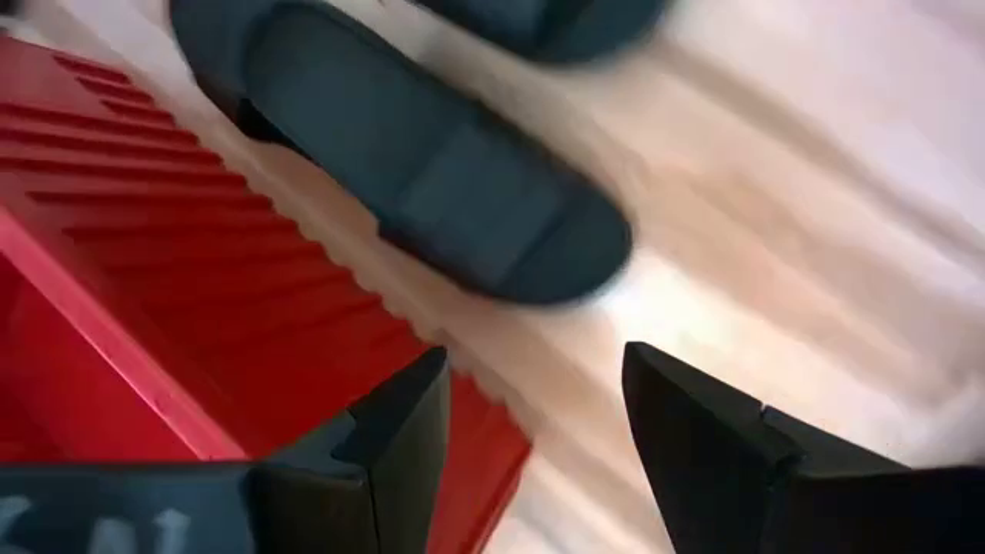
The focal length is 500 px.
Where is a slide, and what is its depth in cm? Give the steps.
Location: (416, 154)
Opposite edges: (353, 196), (437, 78)
Apparent span = sqrt((437 - 353)**2 + (196 - 78)**2) = 145 px
True span ~ 8.4 cm
Distance from the camera = focal length * true span / apparent span = 500 * 8.4 / 145 = 29.0 cm
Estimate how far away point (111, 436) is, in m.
0.51
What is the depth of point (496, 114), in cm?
33.1
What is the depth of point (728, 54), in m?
0.28
